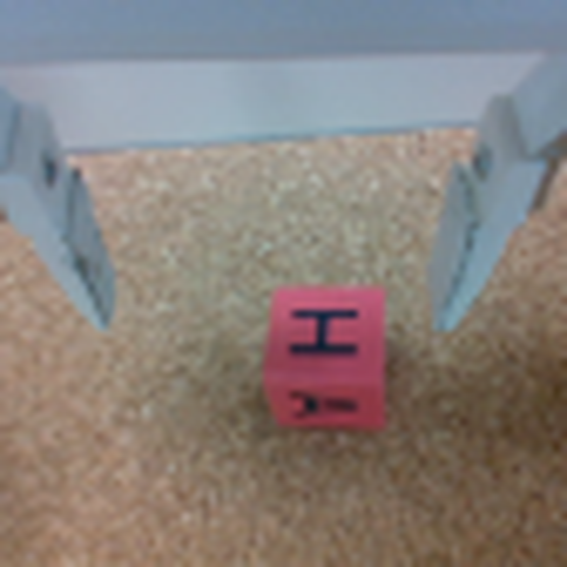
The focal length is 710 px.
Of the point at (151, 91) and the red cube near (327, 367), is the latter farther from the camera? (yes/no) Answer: No.
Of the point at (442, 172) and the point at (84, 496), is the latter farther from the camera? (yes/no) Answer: No.
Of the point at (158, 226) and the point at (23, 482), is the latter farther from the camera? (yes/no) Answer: No.
